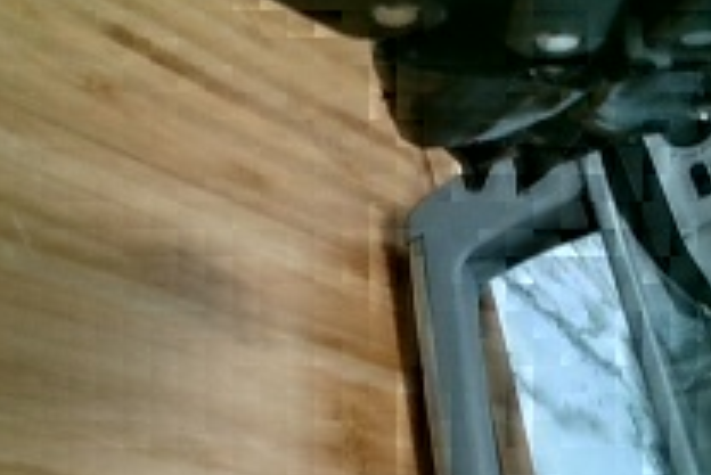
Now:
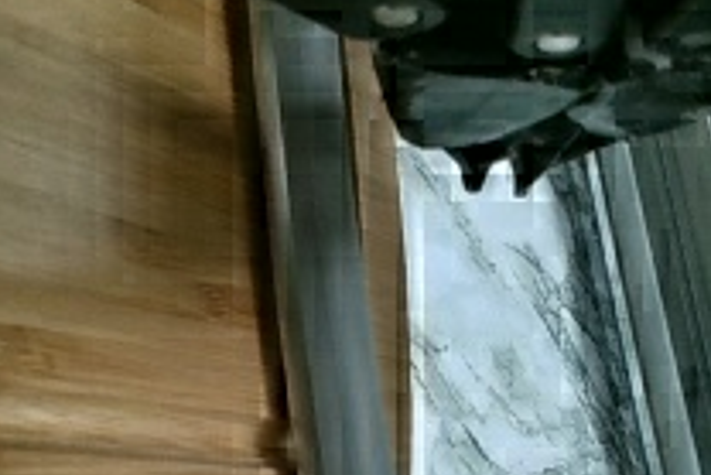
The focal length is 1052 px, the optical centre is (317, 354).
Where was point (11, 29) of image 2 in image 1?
out of view
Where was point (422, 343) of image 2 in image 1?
out of view
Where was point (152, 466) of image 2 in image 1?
out of view
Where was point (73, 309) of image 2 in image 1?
out of view
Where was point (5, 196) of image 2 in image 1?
out of view
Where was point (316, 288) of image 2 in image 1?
out of view
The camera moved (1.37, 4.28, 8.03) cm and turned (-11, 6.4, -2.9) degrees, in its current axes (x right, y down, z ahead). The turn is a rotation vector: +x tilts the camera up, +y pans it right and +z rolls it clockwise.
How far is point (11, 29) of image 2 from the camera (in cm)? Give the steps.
Same point in image 1: out of view, so can't triangulate
Depth ~ 16.5 cm
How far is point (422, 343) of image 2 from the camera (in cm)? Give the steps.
Same point in image 1: out of view, so can't triangulate
Depth ~ 27.1 cm
